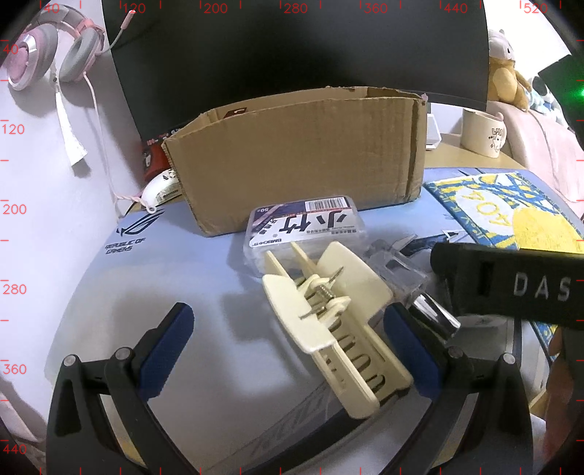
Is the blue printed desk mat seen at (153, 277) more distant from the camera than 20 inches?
nope
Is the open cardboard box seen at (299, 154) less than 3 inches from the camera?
nope
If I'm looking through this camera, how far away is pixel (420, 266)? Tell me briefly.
About 6 inches from the camera.
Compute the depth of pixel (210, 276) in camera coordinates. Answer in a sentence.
The depth is 7 inches.
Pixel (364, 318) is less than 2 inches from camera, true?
nope
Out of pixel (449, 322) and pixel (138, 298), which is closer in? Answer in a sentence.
Pixel (449, 322) is nearer.
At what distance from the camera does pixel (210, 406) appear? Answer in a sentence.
Its depth is about 4 inches.
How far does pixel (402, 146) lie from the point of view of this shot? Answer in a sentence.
The camera is 6 inches from pixel (402, 146).
